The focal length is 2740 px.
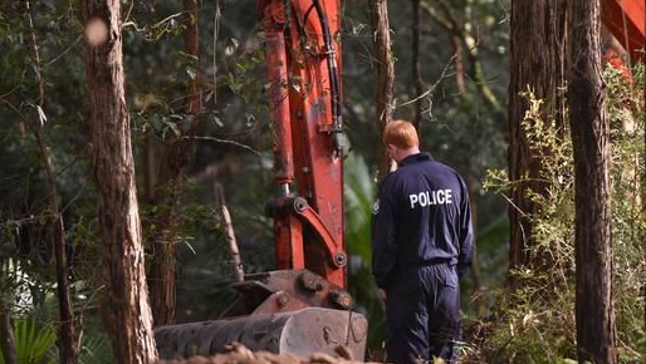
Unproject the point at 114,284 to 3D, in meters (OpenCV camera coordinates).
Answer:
(-1.27, 0.63, 16.75)

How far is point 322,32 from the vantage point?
22.8 meters

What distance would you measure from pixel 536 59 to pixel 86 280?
4.52 metres

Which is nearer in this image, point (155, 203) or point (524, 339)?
point (524, 339)

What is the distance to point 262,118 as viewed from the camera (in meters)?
25.3

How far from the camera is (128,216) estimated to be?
1676 cm

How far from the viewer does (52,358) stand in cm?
2507

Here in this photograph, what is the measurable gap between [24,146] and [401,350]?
41.6 ft

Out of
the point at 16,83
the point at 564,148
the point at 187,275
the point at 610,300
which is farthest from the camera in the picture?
the point at 187,275

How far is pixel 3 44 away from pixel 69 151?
8220mm

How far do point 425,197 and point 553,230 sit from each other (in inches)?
66.0

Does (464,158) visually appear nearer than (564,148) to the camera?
No

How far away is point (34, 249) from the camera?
75.1 ft

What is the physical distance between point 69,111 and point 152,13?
835 centimetres

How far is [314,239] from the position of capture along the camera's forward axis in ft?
73.5

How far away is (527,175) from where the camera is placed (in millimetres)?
19723

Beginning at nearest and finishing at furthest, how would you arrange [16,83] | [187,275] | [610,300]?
[610,300], [16,83], [187,275]

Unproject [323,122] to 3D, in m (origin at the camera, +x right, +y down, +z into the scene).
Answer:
(0.01, -0.49, 22.53)

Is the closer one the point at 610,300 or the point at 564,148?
the point at 610,300

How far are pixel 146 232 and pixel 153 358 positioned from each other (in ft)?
20.5

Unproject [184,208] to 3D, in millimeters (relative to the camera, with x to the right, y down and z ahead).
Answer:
(-1234, 240, 24355)

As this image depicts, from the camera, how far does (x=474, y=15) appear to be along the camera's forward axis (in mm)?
45036

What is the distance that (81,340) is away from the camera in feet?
73.7
